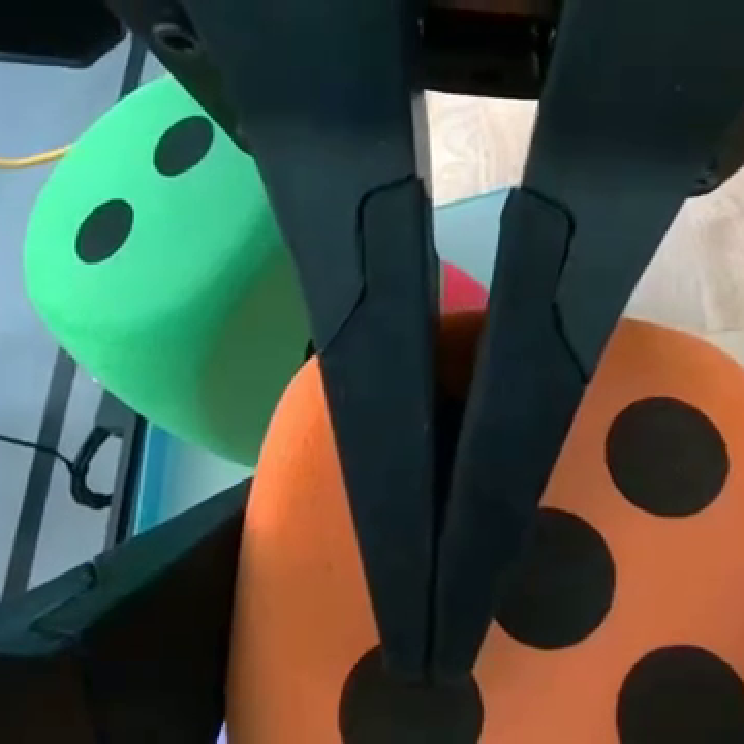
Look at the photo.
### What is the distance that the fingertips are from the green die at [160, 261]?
3.6 in

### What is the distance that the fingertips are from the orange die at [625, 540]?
1.0 in

